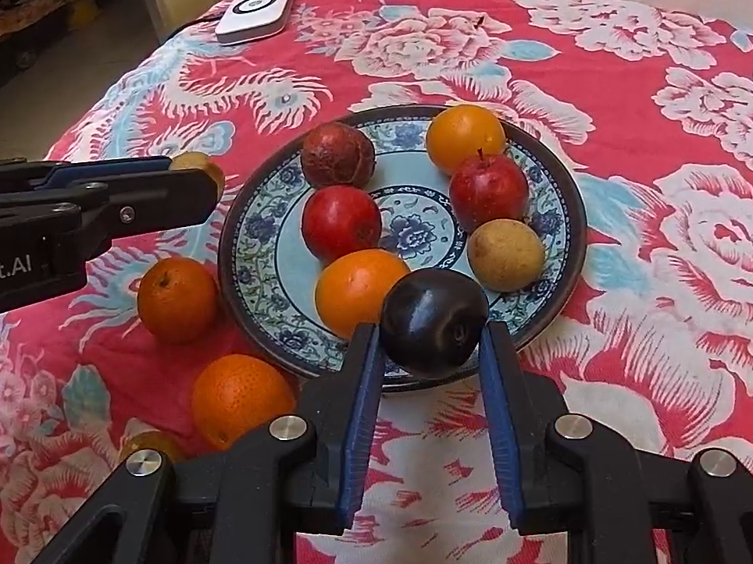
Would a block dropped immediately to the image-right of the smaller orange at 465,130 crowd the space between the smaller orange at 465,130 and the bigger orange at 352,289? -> no
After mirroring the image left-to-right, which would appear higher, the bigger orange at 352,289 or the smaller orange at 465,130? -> the smaller orange
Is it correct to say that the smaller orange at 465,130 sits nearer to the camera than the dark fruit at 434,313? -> no
